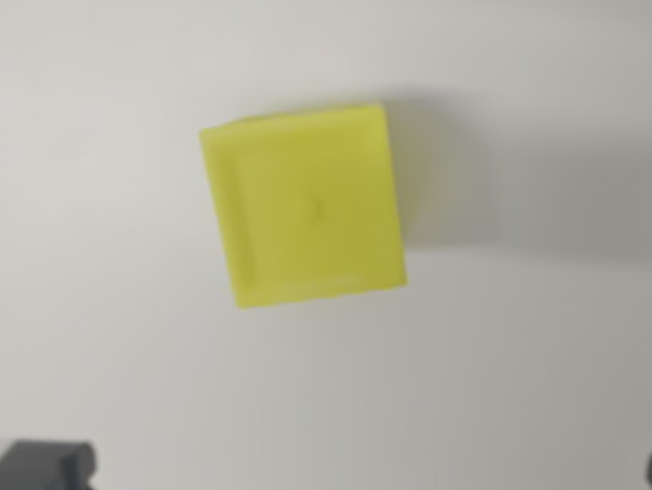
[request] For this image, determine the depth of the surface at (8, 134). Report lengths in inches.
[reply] ~10.5 inches
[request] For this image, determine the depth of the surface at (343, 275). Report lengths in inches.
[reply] ~8.4 inches
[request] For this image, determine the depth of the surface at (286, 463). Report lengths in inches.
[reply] ~11.3 inches
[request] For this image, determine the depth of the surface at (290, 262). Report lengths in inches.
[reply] ~8.4 inches
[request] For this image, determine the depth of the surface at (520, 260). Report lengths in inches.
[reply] ~10.3 inches
